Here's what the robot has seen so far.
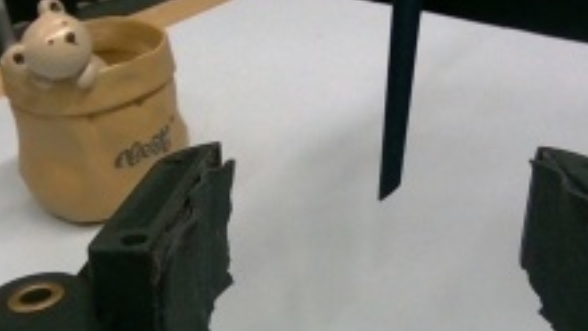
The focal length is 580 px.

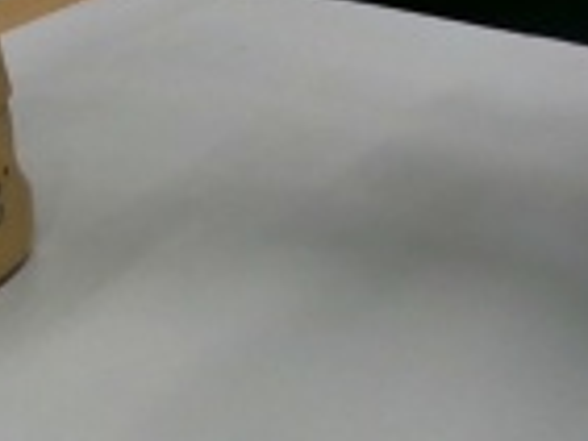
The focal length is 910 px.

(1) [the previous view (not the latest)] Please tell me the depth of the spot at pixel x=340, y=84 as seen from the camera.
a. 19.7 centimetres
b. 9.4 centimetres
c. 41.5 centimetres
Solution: c.
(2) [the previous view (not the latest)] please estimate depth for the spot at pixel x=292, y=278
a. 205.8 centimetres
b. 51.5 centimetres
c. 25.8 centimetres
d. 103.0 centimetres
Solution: c.
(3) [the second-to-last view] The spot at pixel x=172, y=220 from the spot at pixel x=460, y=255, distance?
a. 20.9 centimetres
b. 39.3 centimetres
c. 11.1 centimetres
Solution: a.
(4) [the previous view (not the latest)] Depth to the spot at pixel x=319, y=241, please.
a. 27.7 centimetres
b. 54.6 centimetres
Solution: a.
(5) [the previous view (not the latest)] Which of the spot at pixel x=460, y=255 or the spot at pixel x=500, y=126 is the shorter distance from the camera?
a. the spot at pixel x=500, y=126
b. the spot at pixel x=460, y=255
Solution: b.
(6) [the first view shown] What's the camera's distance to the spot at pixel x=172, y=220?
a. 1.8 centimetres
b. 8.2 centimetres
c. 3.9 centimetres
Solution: b.
